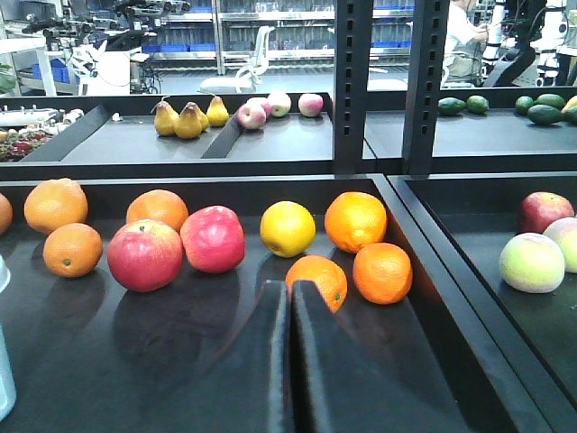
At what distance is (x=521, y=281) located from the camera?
0.569 m

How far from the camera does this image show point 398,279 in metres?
0.532

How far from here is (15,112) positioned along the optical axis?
4.460 feet

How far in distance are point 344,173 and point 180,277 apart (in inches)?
13.89

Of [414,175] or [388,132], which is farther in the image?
[388,132]

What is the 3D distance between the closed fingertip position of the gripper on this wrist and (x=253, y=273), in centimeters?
52.5

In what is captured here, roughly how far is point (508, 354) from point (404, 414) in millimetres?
385

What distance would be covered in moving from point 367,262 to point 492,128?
0.996m

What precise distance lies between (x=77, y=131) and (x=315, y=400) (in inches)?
53.89

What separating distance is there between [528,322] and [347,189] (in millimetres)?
358

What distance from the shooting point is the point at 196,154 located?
1150mm

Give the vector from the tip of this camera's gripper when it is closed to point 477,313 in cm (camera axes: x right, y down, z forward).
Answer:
(18.2, 7.9, 32.3)

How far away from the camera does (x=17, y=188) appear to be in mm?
785

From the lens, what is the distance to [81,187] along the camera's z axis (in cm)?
78.5

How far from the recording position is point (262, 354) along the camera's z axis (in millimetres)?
81

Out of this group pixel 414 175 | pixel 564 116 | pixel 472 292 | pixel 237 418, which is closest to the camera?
pixel 237 418

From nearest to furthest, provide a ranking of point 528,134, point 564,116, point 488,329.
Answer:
point 488,329, point 528,134, point 564,116

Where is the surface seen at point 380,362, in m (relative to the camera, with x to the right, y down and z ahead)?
(0.093, 0.169, 0.475)

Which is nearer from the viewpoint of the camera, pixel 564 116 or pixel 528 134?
pixel 528 134

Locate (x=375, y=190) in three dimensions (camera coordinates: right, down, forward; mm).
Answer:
(143, -19, 762)

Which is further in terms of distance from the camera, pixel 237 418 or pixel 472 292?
pixel 472 292

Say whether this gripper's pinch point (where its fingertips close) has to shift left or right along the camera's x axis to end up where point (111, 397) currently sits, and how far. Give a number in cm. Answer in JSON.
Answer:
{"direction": "left", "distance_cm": 17.5}

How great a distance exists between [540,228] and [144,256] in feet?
1.913

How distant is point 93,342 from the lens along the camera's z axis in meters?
0.511

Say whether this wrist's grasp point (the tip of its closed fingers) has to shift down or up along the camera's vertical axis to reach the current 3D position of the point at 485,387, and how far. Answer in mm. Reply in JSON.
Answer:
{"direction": "down", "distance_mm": 122}

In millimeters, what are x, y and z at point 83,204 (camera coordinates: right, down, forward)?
(-343, 4, 743)

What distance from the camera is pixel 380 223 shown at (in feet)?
2.140
